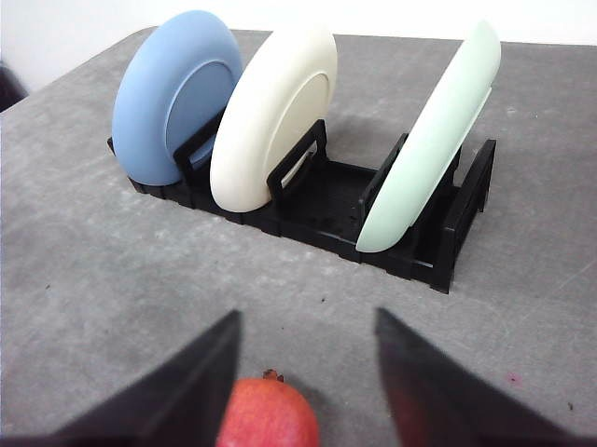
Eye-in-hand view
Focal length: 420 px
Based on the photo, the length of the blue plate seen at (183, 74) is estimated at 182 millimetres.
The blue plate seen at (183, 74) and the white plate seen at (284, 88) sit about 123 millimetres from each other.
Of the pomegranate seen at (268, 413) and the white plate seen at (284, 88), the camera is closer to the pomegranate.
